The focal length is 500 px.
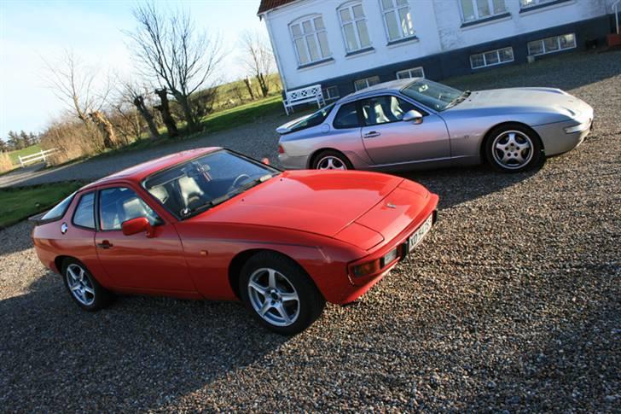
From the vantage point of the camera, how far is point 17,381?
454 cm

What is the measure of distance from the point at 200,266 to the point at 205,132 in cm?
2132

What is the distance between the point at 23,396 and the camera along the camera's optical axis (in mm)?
4266

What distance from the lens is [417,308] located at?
3.99 m

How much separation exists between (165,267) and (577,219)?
395cm

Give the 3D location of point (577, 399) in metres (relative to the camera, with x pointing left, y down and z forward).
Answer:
(-1.43, 1.03, 2.66)

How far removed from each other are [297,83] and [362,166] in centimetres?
1556

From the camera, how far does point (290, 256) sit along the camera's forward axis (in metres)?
3.74

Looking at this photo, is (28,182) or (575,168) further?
(28,182)

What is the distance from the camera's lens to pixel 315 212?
13.5 ft

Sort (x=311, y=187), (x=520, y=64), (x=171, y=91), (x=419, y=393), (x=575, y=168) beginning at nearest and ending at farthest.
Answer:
(x=419, y=393) → (x=311, y=187) → (x=575, y=168) → (x=520, y=64) → (x=171, y=91)

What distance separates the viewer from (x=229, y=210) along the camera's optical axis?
4.42 metres

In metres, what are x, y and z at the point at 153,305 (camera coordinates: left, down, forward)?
(1.73, 1.08, 5.46)

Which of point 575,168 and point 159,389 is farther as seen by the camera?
point 575,168

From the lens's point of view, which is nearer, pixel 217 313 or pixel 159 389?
pixel 159 389

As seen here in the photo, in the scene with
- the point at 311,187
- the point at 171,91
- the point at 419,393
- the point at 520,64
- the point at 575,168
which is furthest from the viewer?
the point at 171,91

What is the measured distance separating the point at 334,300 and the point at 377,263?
1.40ft

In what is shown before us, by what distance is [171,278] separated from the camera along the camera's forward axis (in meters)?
4.53

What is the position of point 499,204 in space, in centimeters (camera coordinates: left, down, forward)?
(-216, -3, 570)

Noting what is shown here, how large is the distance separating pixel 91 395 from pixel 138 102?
84.7 ft

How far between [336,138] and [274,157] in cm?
506

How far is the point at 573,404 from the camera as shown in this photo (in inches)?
104

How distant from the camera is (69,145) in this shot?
32.2m
